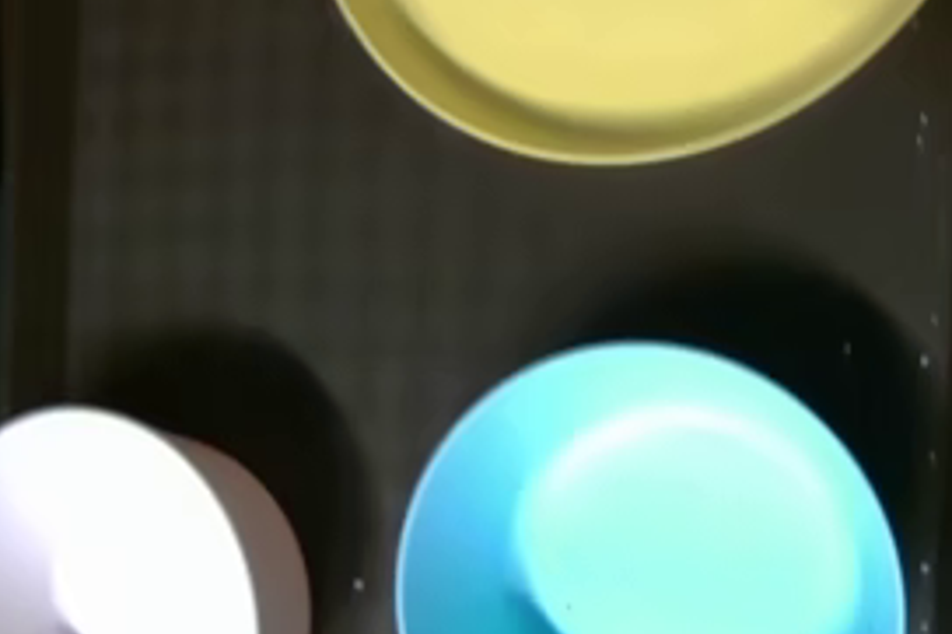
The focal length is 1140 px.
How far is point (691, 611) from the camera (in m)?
0.297
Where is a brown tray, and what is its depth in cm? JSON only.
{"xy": [299, 260], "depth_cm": 33.9}
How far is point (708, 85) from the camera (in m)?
0.292
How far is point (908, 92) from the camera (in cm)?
28.0
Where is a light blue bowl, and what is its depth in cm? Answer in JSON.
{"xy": [649, 565], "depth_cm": 30.1}
